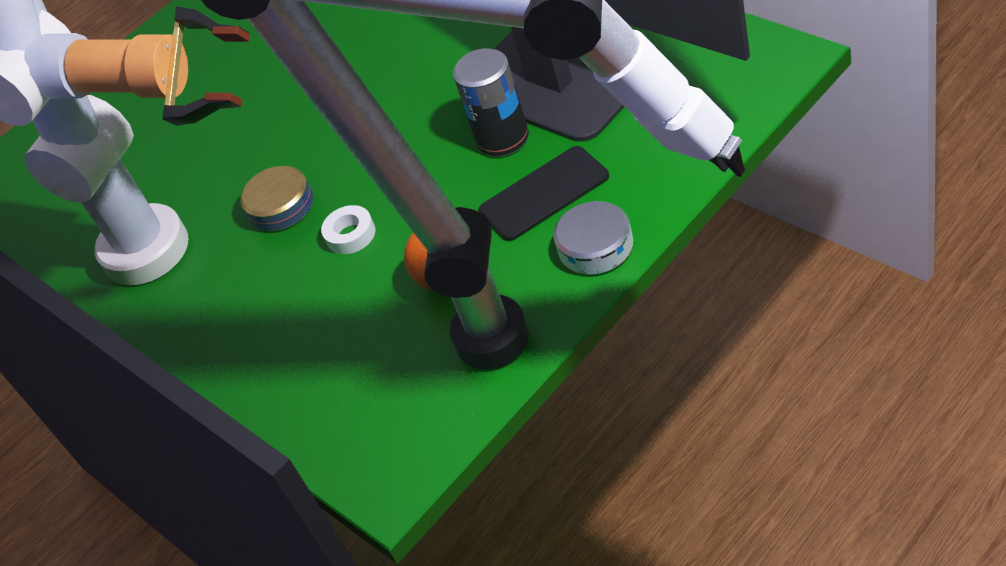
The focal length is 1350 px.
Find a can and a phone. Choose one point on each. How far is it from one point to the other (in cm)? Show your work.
Can: at (593, 238), depth ≈ 147.3 cm
Phone: at (543, 192), depth ≈ 157.4 cm
Gap in the image plane ≈ 7.6 cm
Depth gap = 157.4 - 147.3 = 10.1 cm
Distance = √(gap in the image plane² + depth gap²) = √(7.6² + 10.1²) = 12.6 cm
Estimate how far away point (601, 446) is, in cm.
207.2
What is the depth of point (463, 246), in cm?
131.7
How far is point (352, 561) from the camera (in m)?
1.261
